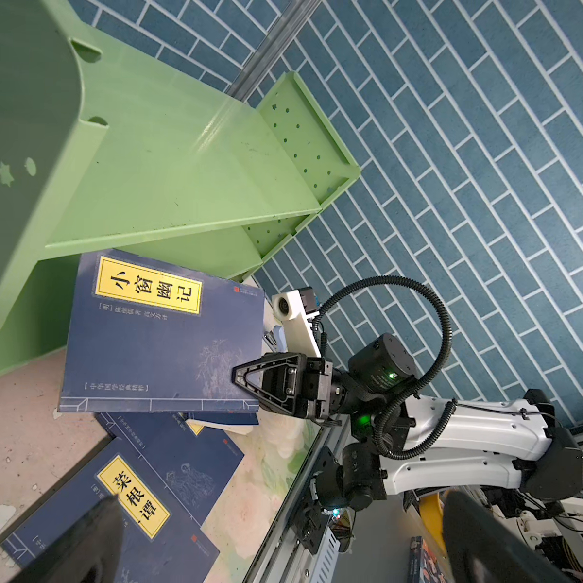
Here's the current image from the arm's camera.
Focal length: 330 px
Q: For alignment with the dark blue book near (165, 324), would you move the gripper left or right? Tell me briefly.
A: Left, that's it.
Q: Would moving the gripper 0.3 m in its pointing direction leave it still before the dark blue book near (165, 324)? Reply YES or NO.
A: NO
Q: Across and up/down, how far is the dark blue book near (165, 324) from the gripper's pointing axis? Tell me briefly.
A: Shift 0.101 m left and 0.049 m down.
